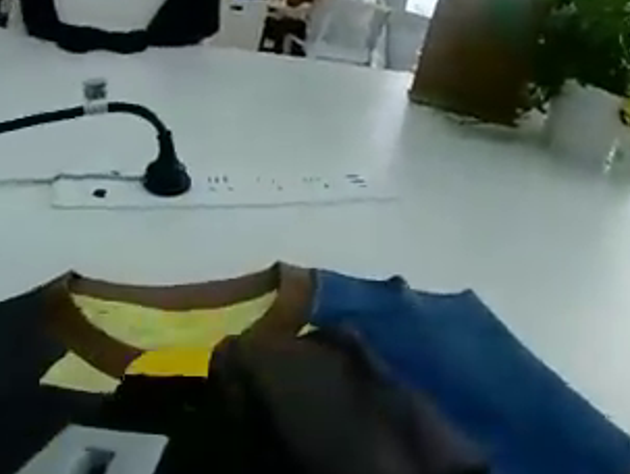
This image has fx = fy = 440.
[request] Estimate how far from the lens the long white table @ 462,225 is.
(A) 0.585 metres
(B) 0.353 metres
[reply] B
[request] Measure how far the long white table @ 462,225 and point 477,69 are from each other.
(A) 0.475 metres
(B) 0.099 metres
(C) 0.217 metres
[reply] A
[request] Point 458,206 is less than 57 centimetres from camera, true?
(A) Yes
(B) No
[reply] A
